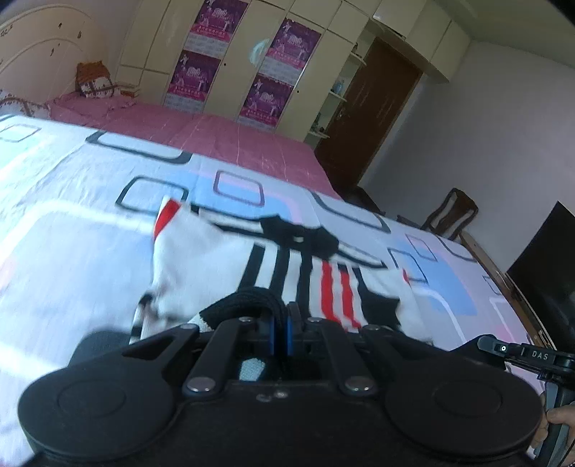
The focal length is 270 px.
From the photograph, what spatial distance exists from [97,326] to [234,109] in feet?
8.195

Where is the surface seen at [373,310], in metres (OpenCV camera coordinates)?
(0.142, 0.104, 0.384)

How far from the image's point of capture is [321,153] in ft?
10.547

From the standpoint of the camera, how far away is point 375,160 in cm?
341.0

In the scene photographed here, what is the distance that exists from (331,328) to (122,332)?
0.207 meters

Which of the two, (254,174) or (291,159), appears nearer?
(254,174)

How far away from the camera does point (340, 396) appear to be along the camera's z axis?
0.056 meters

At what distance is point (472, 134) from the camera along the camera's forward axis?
6.707ft

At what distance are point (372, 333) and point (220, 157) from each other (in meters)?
1.240

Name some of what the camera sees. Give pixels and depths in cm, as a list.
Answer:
- bed (72,223): 26.9 cm
- striped sweater (223,266): 32.5 cm

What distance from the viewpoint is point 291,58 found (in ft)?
6.727

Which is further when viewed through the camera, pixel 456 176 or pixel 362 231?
pixel 456 176

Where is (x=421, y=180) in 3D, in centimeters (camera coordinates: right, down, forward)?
(157.9, -71.1, 266.7)

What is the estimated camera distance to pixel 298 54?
6.672ft

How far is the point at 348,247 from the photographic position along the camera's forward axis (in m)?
0.521

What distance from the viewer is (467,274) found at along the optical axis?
0.744 m

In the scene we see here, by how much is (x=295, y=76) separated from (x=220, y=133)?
124.0 centimetres

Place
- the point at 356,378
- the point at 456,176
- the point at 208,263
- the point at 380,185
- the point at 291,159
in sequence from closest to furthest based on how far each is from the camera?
the point at 356,378 → the point at 208,263 → the point at 291,159 → the point at 456,176 → the point at 380,185
